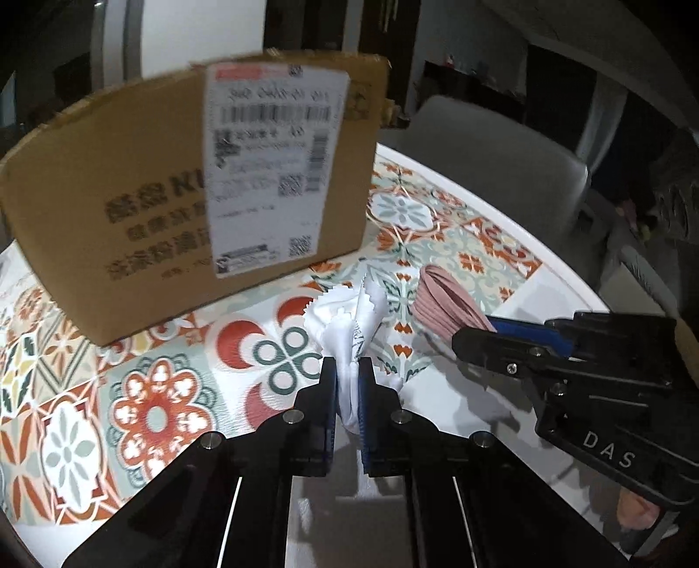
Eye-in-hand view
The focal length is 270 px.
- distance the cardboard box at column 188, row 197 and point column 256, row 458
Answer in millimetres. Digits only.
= 121
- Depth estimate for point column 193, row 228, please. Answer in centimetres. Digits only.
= 12.6
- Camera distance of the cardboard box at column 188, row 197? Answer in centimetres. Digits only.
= 11.2
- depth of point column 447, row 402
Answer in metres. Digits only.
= 0.142
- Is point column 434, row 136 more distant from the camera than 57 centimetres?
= no
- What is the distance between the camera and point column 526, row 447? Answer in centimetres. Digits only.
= 12.1
